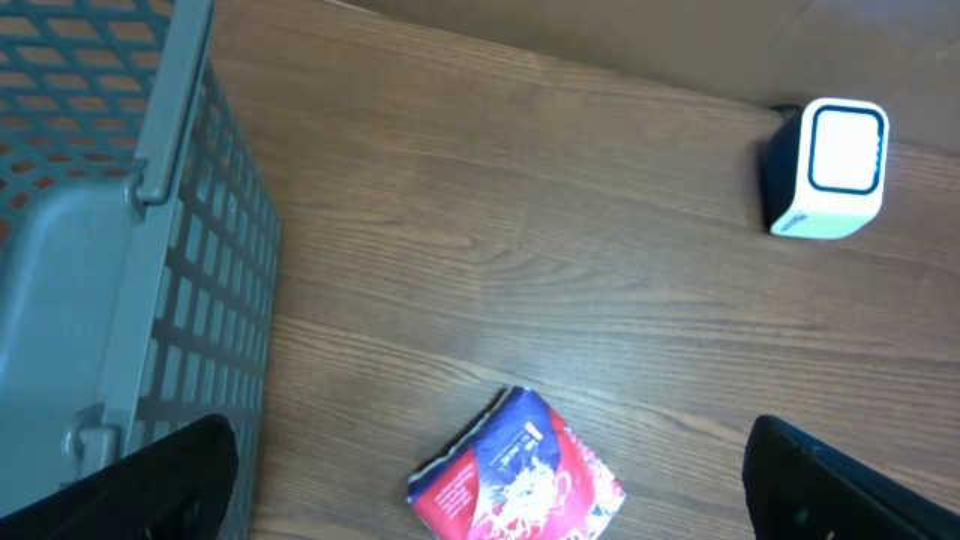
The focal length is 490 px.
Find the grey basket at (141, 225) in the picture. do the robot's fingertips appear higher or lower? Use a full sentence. In the picture, the robot's fingertips appear lower than the grey basket at (141, 225).
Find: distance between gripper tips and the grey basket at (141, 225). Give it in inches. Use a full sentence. From the end effector fingertips to the grey basket at (141, 225) it is 7.6 in.
